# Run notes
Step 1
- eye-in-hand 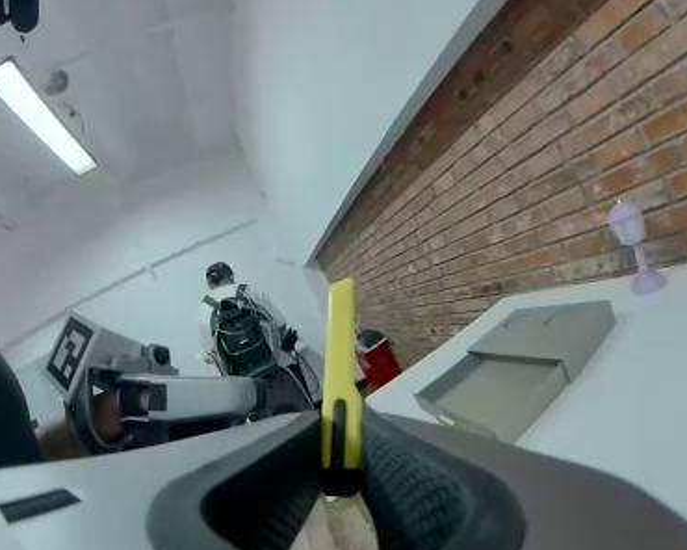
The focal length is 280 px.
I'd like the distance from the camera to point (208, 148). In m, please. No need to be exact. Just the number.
2.6
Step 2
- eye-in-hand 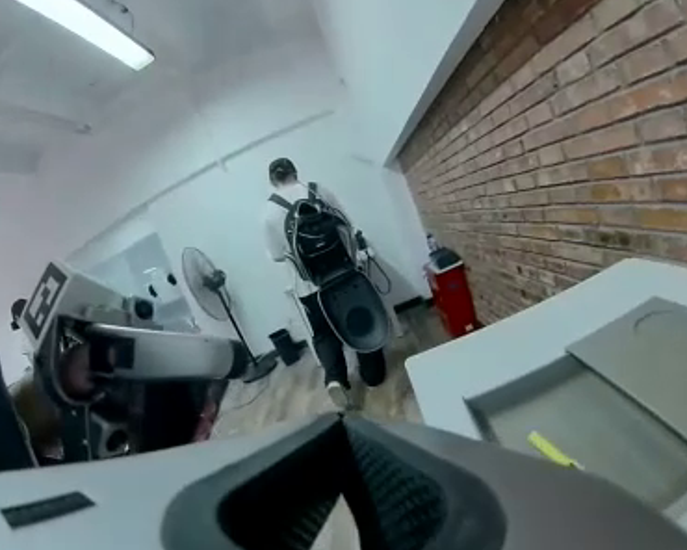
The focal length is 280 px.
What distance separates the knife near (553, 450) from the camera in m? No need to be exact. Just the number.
0.2
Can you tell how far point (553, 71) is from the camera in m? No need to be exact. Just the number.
0.5
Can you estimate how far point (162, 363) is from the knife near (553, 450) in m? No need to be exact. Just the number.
0.4
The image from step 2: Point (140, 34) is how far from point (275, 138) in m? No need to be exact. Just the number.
1.4
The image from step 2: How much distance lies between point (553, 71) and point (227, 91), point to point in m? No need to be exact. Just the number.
2.6
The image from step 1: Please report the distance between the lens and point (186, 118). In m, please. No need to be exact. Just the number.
2.1
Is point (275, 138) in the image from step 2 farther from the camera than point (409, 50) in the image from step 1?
Yep.
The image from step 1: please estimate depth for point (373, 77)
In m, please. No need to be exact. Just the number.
0.8
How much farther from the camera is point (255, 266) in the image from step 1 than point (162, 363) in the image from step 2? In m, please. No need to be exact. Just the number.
2.5
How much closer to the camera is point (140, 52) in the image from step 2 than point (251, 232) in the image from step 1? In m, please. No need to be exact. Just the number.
1.3
